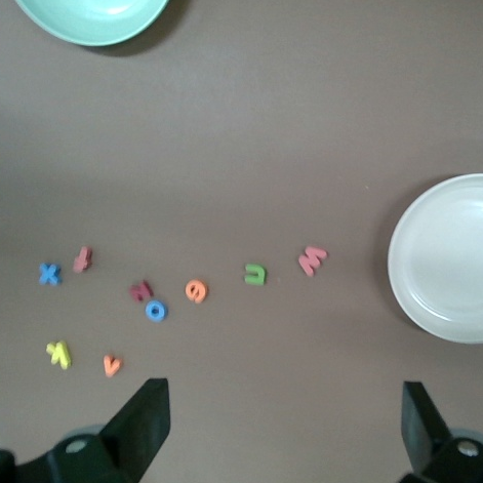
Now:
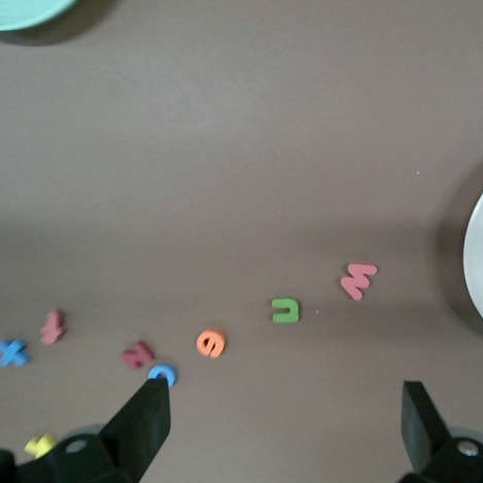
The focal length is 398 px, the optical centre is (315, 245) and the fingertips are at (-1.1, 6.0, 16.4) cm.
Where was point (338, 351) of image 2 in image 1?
[291, 312]
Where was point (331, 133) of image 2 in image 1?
[307, 149]
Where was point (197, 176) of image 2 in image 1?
[205, 165]
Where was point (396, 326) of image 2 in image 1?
[336, 301]
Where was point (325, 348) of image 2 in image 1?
[281, 308]
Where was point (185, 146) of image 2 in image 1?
[200, 142]
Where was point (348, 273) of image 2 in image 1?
[305, 253]
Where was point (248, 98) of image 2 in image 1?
[251, 115]
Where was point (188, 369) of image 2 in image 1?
[176, 309]
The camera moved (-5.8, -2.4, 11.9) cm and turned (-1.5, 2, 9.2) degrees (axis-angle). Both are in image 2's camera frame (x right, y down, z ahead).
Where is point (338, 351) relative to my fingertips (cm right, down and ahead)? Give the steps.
Same point in image 1: (291, 312)
Lens distortion: small
Without the rotation = (291, 312) rotated by (1.5, -2, -9.2) degrees = (287, 306)
Shift in x = 287 - 338 = -51 px
Pixels from centre = 287 - 315 = -28 px
Depth = (focal length * move right - pixels from centre * move ahead) / shift = (398 * (-5.8) - (-28) * 11.9) / (-51) = (-2308.4 - (-333.2)) / (-51) = -1975.2 / (-51) = 38.7 cm
Right of the camera = (x - centre x) * depth / focal length = (338 - 315) * 38.7 / 398 = 2.2 cm
Down from the camera = (y - centre y) * depth / focal length = (351 - 245) * 38.7 / 398 = 10.3 cm
From the fingertips = (right, down, depth) - fingertips = (2.2, 10.3, 38.7) - (-1.1, 6.0, 16.4) = (3.3, 4.3, 22.3) cm
Is that point where the fingertips would close? no
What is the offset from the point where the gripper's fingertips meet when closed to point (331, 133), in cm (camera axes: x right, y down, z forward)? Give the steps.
Same point in image 1: (307, 149)
Lens distortion: small
Without the rotation = (307, 149) rotated by (1.5, -2, -9.2) degrees = (277, 141)
Shift in x = 277 - 331 = -54 px
Pixels from centre = 277 - 315 = -38 px
Depth = (focal length * move right - pixels from centre * move ahead) / shift = (398 * (-5.8) - (-38) * 11.9) / (-54) = (-2308.4 - (-452.2)) / (-54) = -1856.2 / (-54) = 34.4 cm
Right of the camera = (x - centre x) * depth / focal length = (331 - 315) * 34.4 / 398 = 1.4 cm
Down from the camera = (y - centre y) * depth / focal length = (133 - 245) * 34.4 / 398 = -9.7 cm
From the fingertips = (right, down, depth) - fingertips = (1.4, -9.7, 34.4) - (-1.1, 6.0, 16.4) = (2.5, -15.7, 18.0) cm
Is that point where the fingertips would close? no
